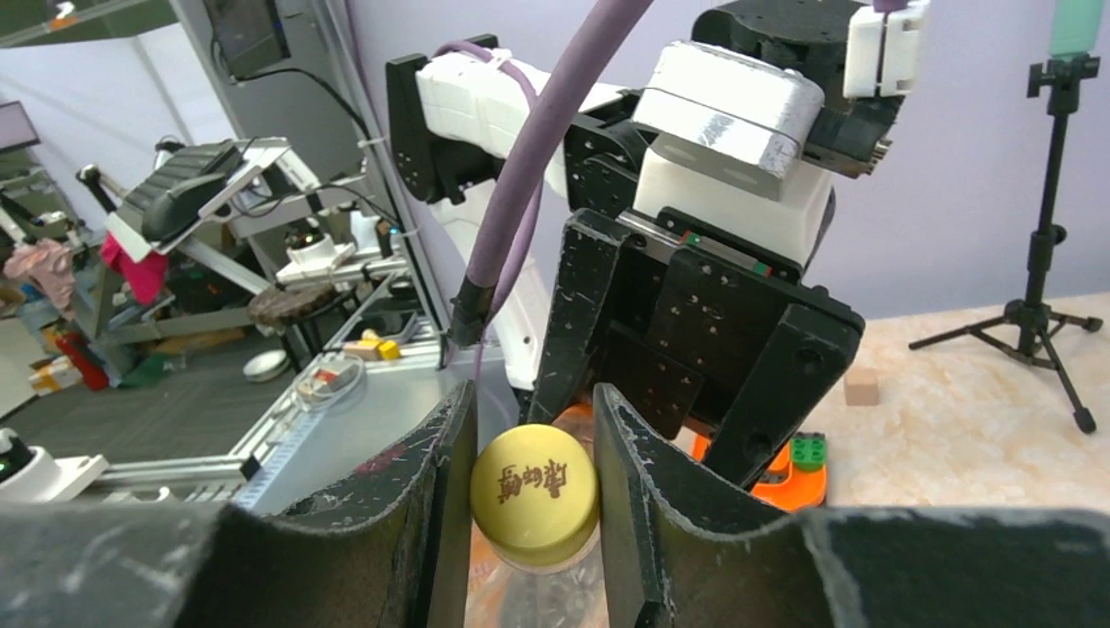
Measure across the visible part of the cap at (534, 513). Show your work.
Real size ≈ 3.0 cm
Edge pixels: (530, 424), (537, 568)
Size in pixels = √((537 − 530)² + (568 − 424)²) = 144 px
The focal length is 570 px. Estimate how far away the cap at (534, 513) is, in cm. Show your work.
Depth = focal length × real size ÷ size in pixels = 570 × 3.0 ÷ 144 = 11.9 cm
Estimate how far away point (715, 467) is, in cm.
18.3
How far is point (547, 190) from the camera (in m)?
0.799
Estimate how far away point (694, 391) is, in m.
0.210
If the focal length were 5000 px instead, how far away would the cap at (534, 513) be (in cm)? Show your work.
Depth = focal length × real size ÷ size in pixels = 5000 × 3.0 ÷ 144 = 104.2 cm
